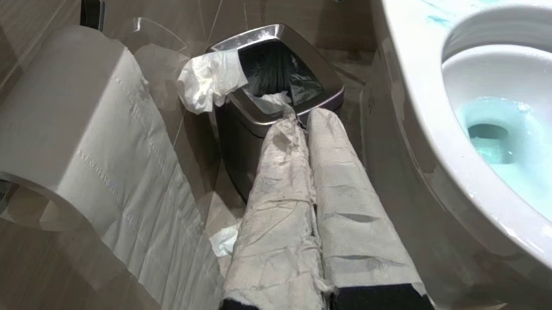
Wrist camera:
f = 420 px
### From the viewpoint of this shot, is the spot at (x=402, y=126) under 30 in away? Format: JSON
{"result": true}

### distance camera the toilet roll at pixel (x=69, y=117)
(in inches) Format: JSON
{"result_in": 8.3}

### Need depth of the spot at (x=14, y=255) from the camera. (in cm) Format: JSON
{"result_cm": 30.5}

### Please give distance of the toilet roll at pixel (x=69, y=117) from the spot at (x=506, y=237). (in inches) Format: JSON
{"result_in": 14.5}

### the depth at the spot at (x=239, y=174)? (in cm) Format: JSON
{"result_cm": 76.8}

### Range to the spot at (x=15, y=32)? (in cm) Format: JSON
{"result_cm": 27.2}

